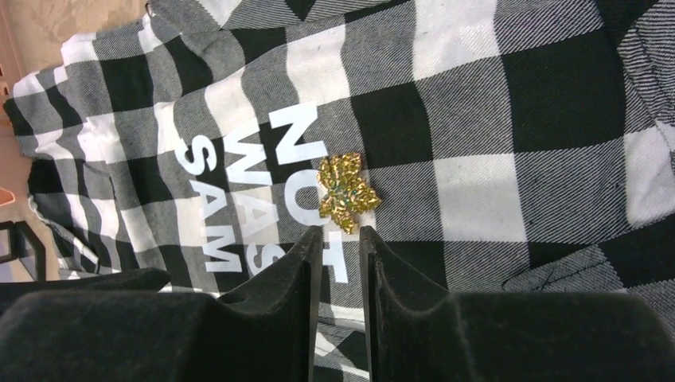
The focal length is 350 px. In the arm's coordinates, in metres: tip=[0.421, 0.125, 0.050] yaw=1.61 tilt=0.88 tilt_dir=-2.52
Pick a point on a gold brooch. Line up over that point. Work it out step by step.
Gold brooch: at (350, 199)
Going straight down, the gripper lands at: (377, 216)
Gap right in the image ~ -0.014 m
Gap up in the image ~ 0.008 m
Image right, in the arm's axes = (cos(yaw), sin(yaw)) = (cos(1.61), sin(1.61)) = (-0.039, 0.999)
Image up, in the arm's axes = (-sin(yaw), cos(yaw)) = (-0.999, -0.039)
Move = gap right * image right + gap up * image up = -0.014 * (-0.039, 0.999) + 0.008 * (-0.999, -0.039) = (-0.007, -0.014) m
Target = tip + move = (0.421, 0.125) + (-0.007, -0.014) = (0.414, 0.111) m
Distance to move = sqrt((-0.007)**2 + (-0.014)**2) = 0.016 m
Lined up before moving (within 0.02 m)? 0.016 < 0.02, so yes
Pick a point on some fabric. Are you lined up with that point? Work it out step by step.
Fabric: at (497, 101)
Going straight down, the gripper lands at: (377, 216)
Gap right in the image ~ 0.054 m
Gap up in the image ~ 0.054 m
Image right, in the arm's axes = (cos(yaw), sin(yaw)) = (cos(1.61), sin(1.61)) = (-0.039, 0.999)
Image up, in the arm's axes = (-sin(yaw), cos(yaw)) = (-0.999, -0.039)
Move = gap right * image right + gap up * image up = 0.054 * (-0.039, 0.999) + 0.054 * (-0.999, -0.039) = (-0.056, 0.052) m
Target = tip + move = (0.421, 0.125) + (-0.056, 0.052) = (0.365, 0.177) m
Distance to move = sqrt((-0.056)**2 + 0.052**2) = 0.076 m
Lined up (within 0.02 m)? 0.076 >= 0.02, so no
